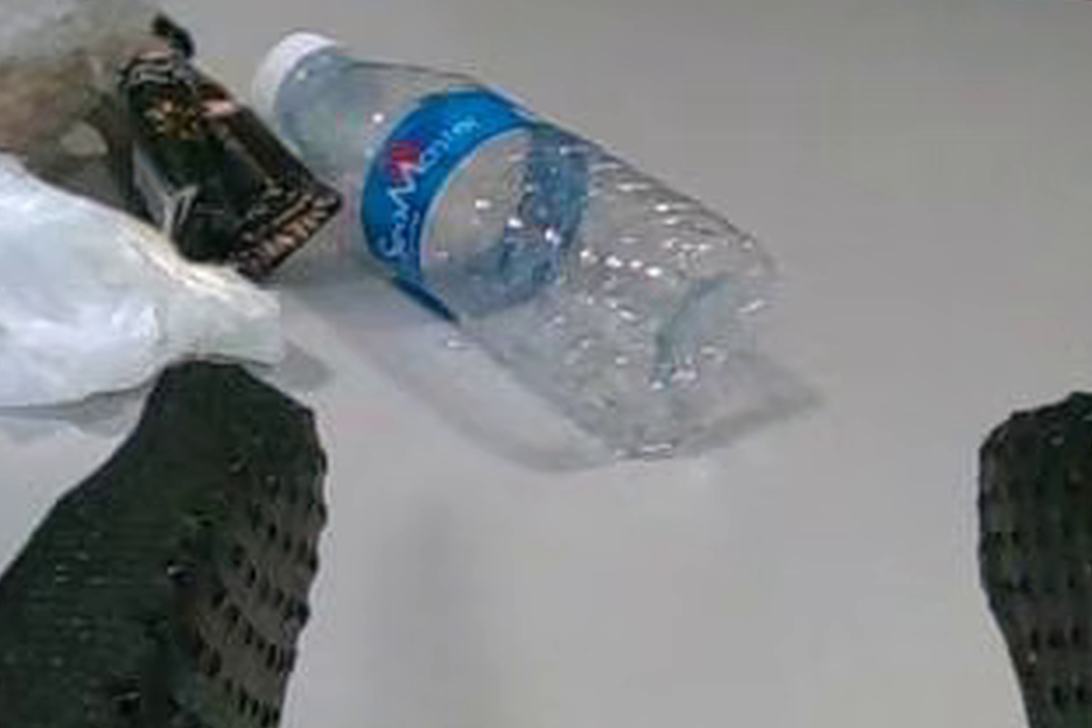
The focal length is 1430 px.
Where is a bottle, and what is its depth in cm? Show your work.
Pixel: (610, 292)
Opposite edges: (446, 311), (566, 130)
Span in pixels = sqrt((566 - 446)^2 + (311 - 130)^2) = 217 px
Real span ≈ 5.0 cm
Depth = focal length * real span / span in pixels = 1430 * 5.0 / 217 = 32.9 cm
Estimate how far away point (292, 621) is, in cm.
9.6
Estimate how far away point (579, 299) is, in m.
0.307
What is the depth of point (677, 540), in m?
0.284
